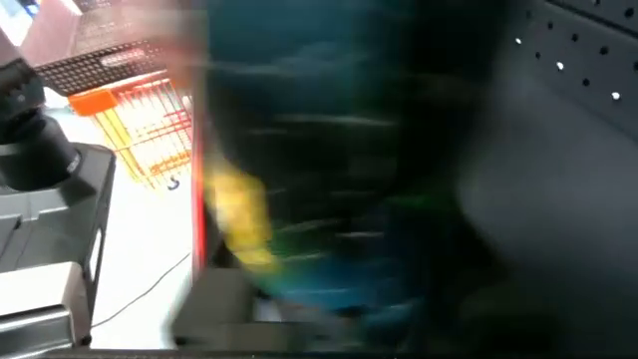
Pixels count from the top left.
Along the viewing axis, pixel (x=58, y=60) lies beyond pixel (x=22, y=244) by 8.1 inches.
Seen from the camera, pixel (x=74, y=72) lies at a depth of 23.9 inches.
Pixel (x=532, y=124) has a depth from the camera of 11.2 inches.
